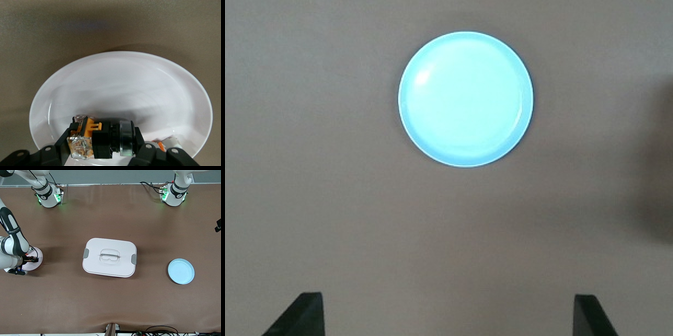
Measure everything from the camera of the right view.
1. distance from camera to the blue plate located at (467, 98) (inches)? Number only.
24
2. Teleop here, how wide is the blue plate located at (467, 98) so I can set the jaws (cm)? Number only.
19
